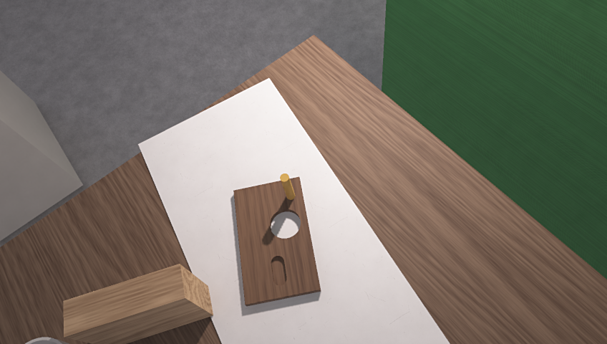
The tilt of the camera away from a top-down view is 29°.
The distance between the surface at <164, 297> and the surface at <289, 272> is 7.0 inches.
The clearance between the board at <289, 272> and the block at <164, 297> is 1.9 inches.
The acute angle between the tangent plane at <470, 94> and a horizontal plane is 90°.
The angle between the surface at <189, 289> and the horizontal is 90°.
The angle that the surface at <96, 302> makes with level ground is 0°.
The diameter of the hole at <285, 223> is 1.9 inches.
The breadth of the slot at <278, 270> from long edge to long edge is 0.8 inches.
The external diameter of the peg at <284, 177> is 0.5 inches.
